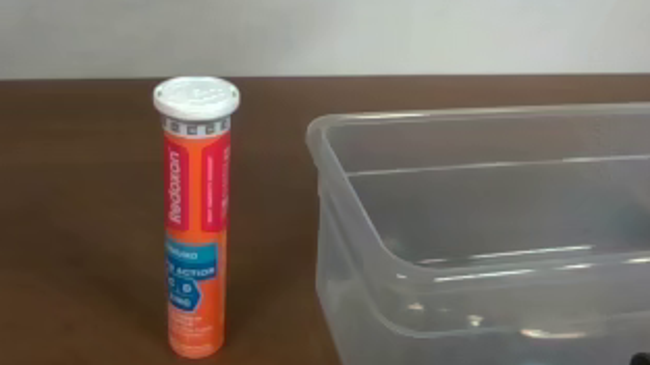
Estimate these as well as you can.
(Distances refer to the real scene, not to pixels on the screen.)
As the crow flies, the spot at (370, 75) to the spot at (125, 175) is 29.0 centimeters.
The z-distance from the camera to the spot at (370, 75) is 66.6 centimeters.
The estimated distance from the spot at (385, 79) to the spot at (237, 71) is 14.4 centimeters.
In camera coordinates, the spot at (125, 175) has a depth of 46.6 centimeters.
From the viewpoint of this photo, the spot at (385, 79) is 66.1 centimeters away.
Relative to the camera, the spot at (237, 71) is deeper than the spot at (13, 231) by 23.1 centimeters.
